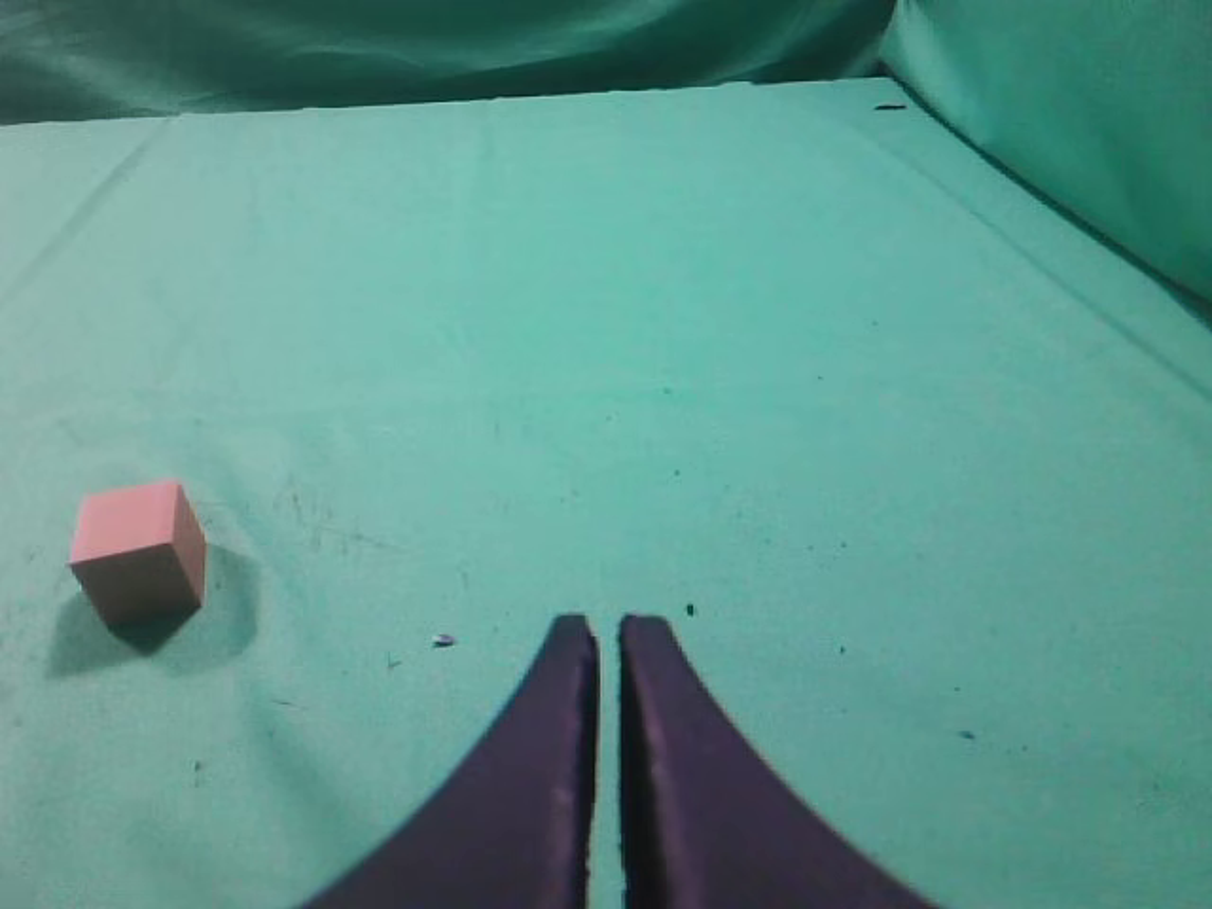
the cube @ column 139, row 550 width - 0.041 m
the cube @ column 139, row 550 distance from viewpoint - 0.284 m
